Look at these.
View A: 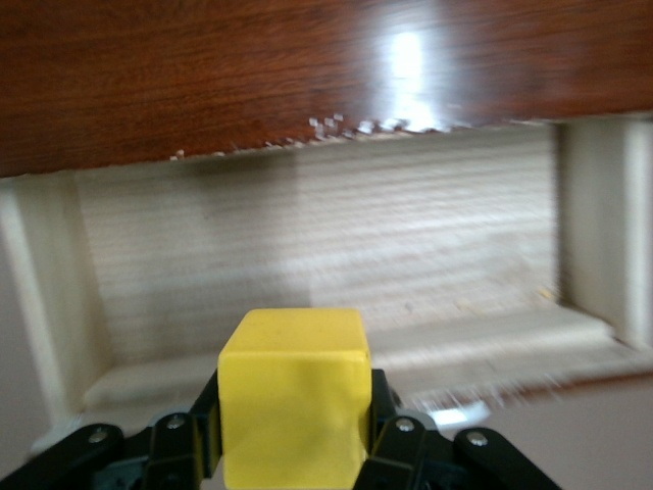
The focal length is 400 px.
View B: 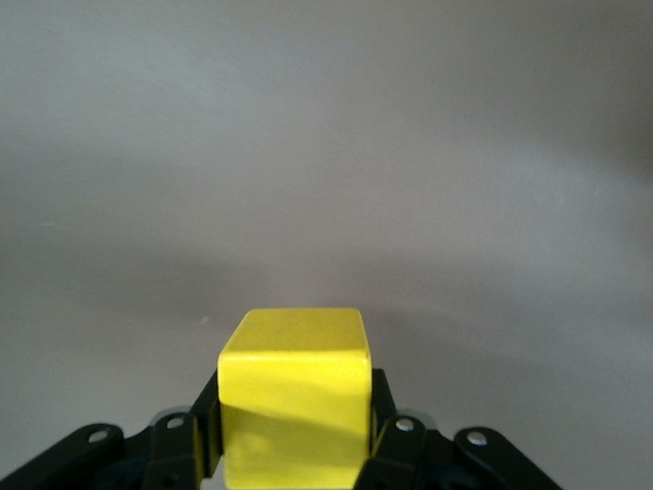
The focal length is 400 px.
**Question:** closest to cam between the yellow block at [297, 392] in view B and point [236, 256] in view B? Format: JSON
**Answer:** {"value": "yellow block at [297, 392] in view B"}

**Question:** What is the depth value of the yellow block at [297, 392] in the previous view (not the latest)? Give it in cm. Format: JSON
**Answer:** {"value_cm": 13.2}

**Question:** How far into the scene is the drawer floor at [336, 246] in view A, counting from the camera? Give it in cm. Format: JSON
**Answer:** {"value_cm": 24.7}

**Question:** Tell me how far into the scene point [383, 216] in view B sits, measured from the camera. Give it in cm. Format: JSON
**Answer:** {"value_cm": 26.5}

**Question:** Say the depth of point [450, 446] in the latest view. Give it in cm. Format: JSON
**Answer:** {"value_cm": 11.1}

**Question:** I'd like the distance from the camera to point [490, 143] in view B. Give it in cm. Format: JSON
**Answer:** {"value_cm": 25.4}

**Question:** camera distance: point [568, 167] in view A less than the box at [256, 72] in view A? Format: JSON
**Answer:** {"value": false}

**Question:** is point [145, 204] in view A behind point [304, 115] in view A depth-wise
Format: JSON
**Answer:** {"value": true}

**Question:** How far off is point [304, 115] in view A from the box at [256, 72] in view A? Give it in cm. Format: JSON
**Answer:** {"value_cm": 2.4}

